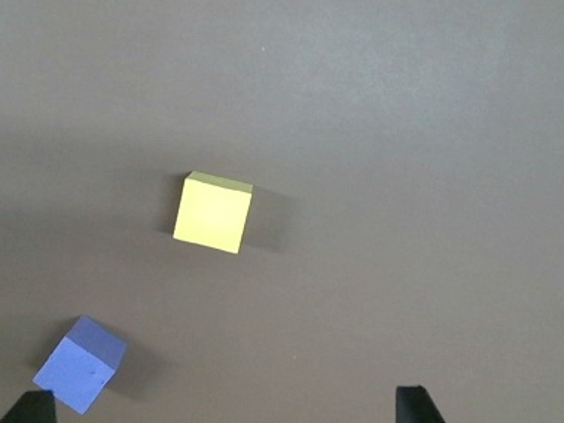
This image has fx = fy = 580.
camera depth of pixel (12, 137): 576 mm
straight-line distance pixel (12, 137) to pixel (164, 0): 208 mm
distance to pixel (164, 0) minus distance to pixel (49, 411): 409 mm
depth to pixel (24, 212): 592 mm
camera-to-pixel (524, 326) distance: 636 mm
